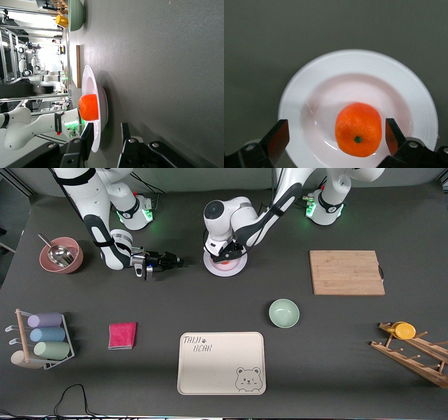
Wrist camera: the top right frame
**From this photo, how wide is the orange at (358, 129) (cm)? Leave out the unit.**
6

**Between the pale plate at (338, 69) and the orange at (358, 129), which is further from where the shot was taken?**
pale plate

